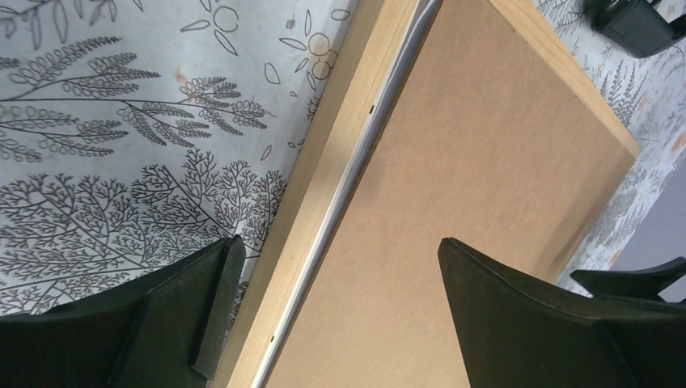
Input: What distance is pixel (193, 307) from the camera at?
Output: 0.102 m or so.
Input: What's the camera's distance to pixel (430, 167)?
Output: That's 0.195 m.
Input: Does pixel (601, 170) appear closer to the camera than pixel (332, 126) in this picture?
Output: No
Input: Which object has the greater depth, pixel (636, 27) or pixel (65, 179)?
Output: Pixel (636, 27), by depth.
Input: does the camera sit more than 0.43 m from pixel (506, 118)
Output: No
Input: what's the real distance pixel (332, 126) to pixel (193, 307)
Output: Estimated: 0.086 m.
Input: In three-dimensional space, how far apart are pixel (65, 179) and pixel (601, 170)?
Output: Around 0.435 m, point to point.
